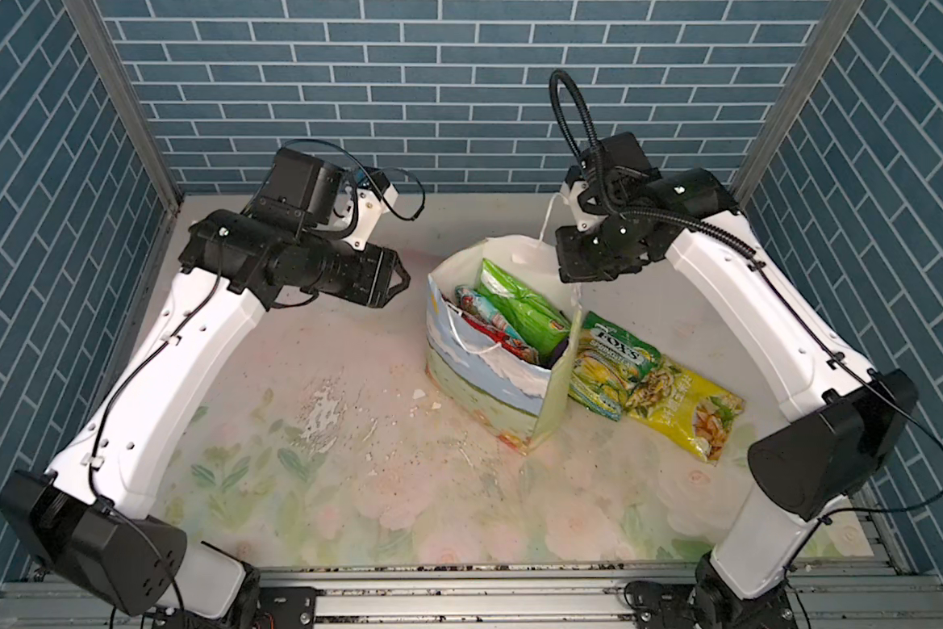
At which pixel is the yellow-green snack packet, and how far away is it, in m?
(669, 398), 0.913 m
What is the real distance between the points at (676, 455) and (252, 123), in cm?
93.0
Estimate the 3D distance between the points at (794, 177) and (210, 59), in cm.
107.3
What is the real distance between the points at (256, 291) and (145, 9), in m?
0.71
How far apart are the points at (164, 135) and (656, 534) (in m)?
1.08
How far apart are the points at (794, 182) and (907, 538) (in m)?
0.59
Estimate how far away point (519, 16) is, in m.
0.96
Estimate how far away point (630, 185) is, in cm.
61.3
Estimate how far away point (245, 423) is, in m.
0.93
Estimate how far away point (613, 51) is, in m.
1.01
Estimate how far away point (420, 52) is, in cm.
101.5
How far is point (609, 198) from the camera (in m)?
0.60
